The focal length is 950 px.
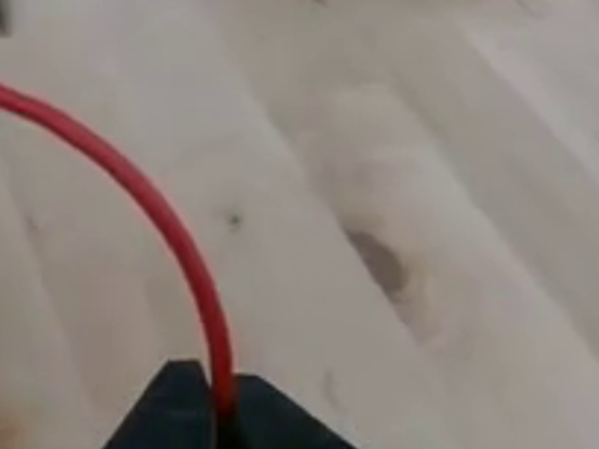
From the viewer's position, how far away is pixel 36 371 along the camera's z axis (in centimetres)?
23.1

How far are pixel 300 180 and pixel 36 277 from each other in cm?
8.8

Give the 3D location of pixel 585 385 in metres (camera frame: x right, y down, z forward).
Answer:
(0.072, 0.042, 0.261)

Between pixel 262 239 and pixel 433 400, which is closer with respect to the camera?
pixel 433 400

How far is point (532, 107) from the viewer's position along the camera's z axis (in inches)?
13.34

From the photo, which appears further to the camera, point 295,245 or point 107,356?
point 295,245

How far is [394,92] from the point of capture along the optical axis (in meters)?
0.332

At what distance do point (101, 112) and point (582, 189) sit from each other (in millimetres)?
152

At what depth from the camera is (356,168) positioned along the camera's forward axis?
30.2 centimetres

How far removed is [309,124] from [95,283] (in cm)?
9.5

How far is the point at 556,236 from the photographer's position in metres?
0.298

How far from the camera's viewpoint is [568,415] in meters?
0.253

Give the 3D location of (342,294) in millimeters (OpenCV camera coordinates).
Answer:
(10, 19, 267)

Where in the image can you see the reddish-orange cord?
(83, 142)

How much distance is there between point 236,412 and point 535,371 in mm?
182

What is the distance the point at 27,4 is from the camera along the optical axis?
1.088 feet

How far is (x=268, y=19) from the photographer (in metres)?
0.349

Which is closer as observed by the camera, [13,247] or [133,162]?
[13,247]
